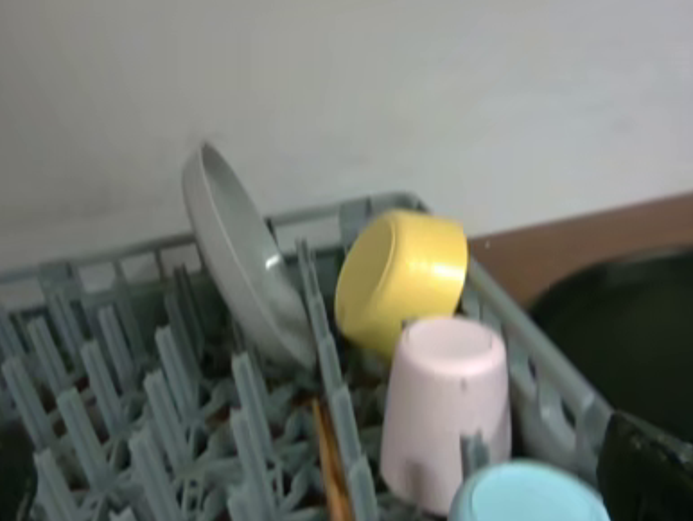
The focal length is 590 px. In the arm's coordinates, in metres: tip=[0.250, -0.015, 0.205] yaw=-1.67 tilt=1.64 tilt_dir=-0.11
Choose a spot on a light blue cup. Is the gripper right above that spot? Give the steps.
Light blue cup: at (528, 518)
Spot straight below the gripper: below the image
Error right in the image ≈ 0.056 m
Error up in the image ≈ 0.073 m
Image right, in the arm's axes = (cos(yaw), sin(yaw)) = (cos(-1.67), sin(-1.67)) = (-0.099, -0.995)
Image up, in the arm's axes = (-sin(yaw), cos(yaw)) = (0.995, -0.099)
Move = error right * image right + error up * image up = 0.056 * (-0.099, -0.995) + 0.073 * (0.995, -0.099) = (0.067, -0.063) m
Goal = tip + move = (0.250, -0.015) + (0.067, -0.063) = (0.317, -0.078) m
Length of the move = sqrt(0.067^2 + (-0.063)^2) = 0.092 m
Lined up (within 0.02 m)? 0.092 >= 0.02, so no
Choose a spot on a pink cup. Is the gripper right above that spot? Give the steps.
Pink cup: at (449, 403)
Spot straight below the gripper: below the image
Error right in the image ≈ 0.045 m
Error up in the image ≈ 0.159 m
Image right, in the arm's axes = (cos(yaw), sin(yaw)) = (cos(-1.67), sin(-1.67)) = (-0.099, -0.995)
Image up, in the arm's axes = (-sin(yaw), cos(yaw)) = (0.995, -0.099)
Move = error right * image right + error up * image up = 0.045 * (-0.099, -0.995) + 0.159 * (0.995, -0.099) = (0.154, -0.061) m
Goal = tip + move = (0.250, -0.015) + (0.154, -0.061) = (0.404, -0.076) m
Length of the move = sqrt(0.154^2 + (-0.061)^2) = 0.166 m
Lined up (within 0.02 m)? 0.166 >= 0.02, so no
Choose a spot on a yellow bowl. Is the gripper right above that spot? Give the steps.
Yellow bowl: at (404, 266)
Spot straight below the gripper: below the image
Error right in the image ≈ 0.041 m
Error up in the image ≈ 0.274 m
Image right, in the arm's axes = (cos(yaw), sin(yaw)) = (cos(-1.67), sin(-1.67)) = (-0.099, -0.995)
Image up, in the arm's axes = (-sin(yaw), cos(yaw)) = (0.995, -0.099)
Move = error right * image right + error up * image up = 0.041 * (-0.099, -0.995) + 0.274 * (0.995, -0.099) = (0.269, -0.068) m
Goal = tip + move = (0.250, -0.015) + (0.269, -0.068) = (0.519, -0.083) m
Length of the move = sqrt(0.269^2 + (-0.068)^2) = 0.277 m
Lined up (within 0.02 m)? 0.277 >= 0.02, so no
